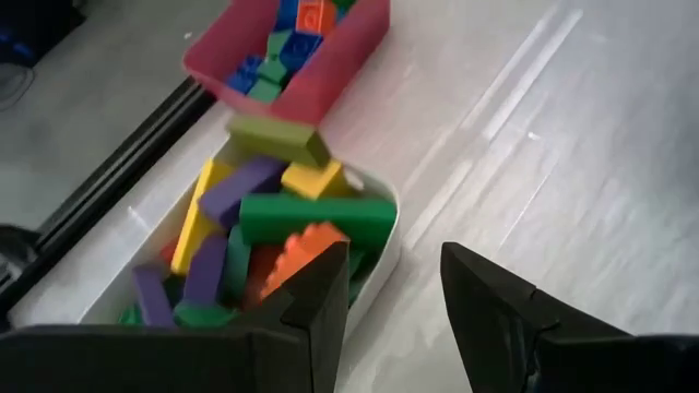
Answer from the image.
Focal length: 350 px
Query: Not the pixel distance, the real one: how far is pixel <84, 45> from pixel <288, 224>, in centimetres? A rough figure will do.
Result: 253 centimetres
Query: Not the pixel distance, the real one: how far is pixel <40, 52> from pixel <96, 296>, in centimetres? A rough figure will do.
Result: 252 centimetres
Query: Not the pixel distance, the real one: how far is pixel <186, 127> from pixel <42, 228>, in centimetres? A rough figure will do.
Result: 18 centimetres
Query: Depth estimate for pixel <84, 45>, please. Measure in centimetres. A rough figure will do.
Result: 202 centimetres
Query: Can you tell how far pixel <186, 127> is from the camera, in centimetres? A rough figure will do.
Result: 38 centimetres
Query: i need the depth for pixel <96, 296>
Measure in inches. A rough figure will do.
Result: 13 inches
